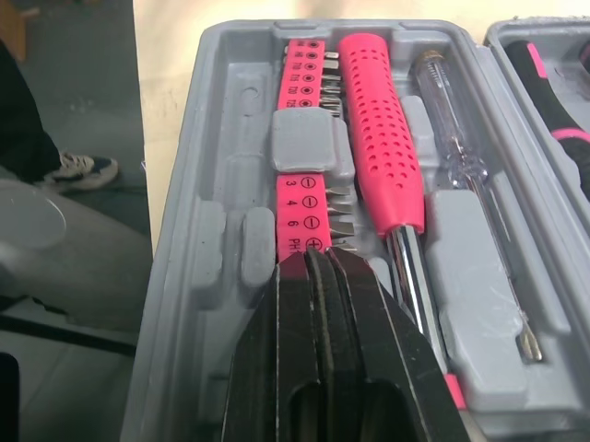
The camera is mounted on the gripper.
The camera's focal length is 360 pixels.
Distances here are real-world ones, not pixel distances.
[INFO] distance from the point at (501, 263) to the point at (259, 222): 2.8 in
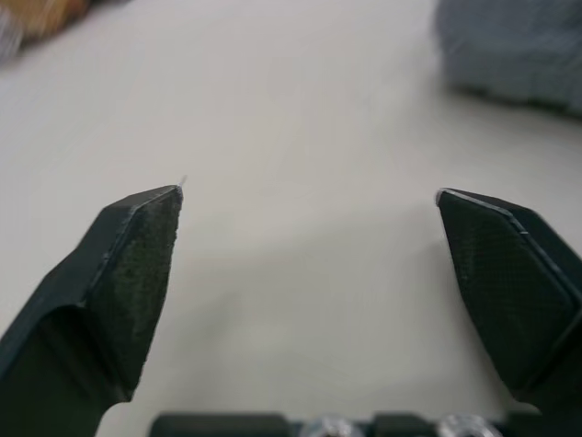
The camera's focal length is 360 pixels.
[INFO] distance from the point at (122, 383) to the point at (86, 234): 1.1 in
